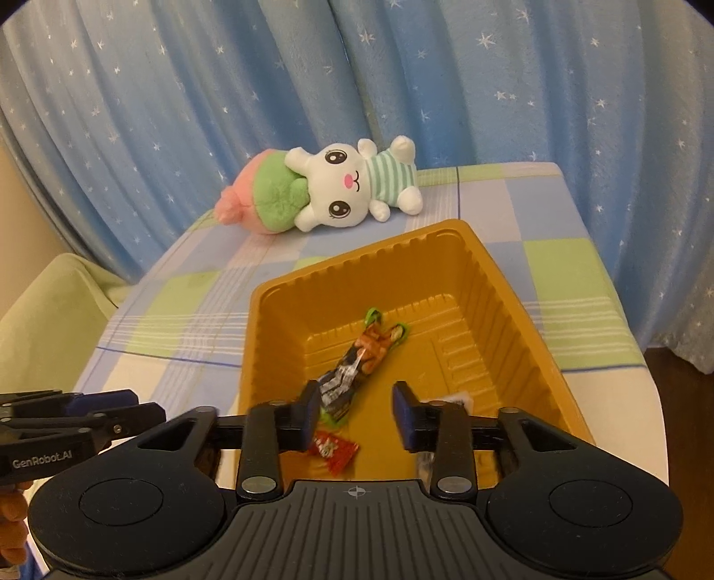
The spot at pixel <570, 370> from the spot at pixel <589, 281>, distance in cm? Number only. 11.0
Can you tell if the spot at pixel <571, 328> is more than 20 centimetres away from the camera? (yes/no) yes
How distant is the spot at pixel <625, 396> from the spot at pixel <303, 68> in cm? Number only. 62.6
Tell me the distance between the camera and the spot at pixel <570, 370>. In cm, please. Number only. 22.5
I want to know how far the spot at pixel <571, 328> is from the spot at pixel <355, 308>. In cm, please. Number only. 20.6
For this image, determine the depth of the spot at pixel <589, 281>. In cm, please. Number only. 27.4
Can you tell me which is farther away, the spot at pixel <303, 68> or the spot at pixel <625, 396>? spot at pixel <303, 68>
